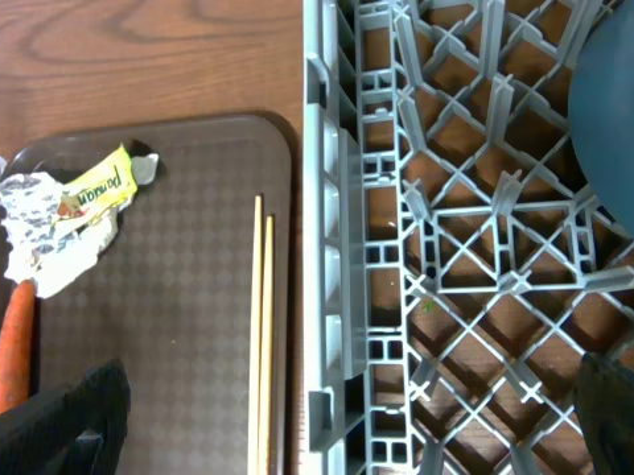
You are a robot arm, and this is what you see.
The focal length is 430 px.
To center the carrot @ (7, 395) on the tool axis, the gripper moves 29.6 cm left and 20.0 cm down.
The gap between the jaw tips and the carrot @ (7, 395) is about 40.7 cm.
